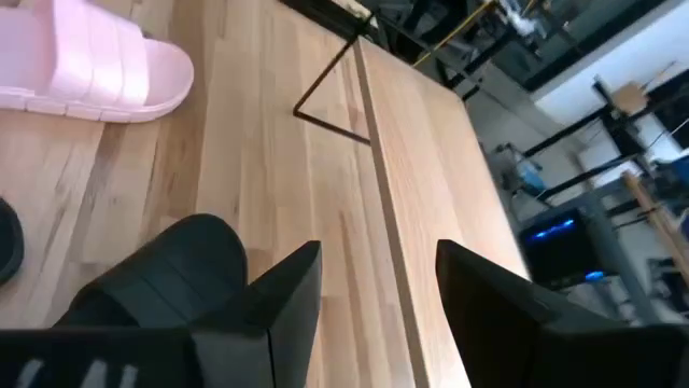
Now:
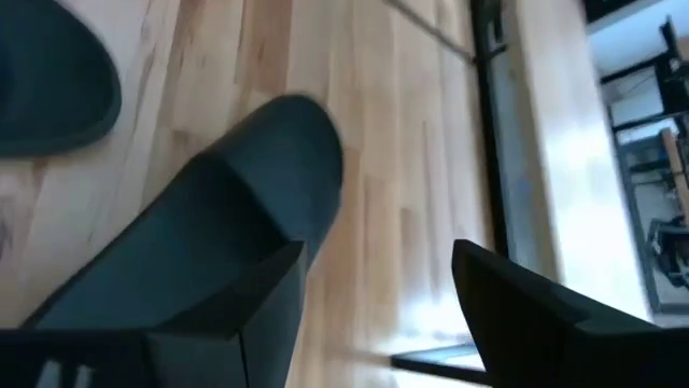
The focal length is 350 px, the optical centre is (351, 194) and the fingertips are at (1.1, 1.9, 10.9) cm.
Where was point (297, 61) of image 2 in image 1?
[206, 187]
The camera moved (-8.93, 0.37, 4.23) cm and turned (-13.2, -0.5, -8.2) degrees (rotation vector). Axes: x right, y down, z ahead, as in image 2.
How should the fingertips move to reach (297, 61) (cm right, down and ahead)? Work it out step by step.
Match in image 1: (206, 187)
Lens distortion: small
Corrected for the turn = (206, 187) rotated by (13.2, 0.5, 8.2) degrees = (212, 83)
Disparity in x = 212 - 297 = -85 px
Pixels from centre = 212 - 351 = -139 px
Depth = (focal length × move right - pixels from centre × move ahead) / disparity = (350 × (-8.93) - (-139) × 4.23) / (-85) = (-3125.5 - (-587.97)) / (-85) = -2537.53 / (-85) = 29.9 cm
Right of the camera = (x - centre x) × depth / focal length = (297 - 351) × 29.9 / 350 = -4.6 cm
Down from the camera = (y - centre y) × depth / focal length = (61 - 194) × 29.9 / 350 = -11.4 cm
From the fingertips = (right, down, depth) - fingertips = (-4.6, -11.4, 29.9) - (1.1, 1.9, 10.9) = (-5.7, -13.3, 19.0) cm
Between the fingers? no
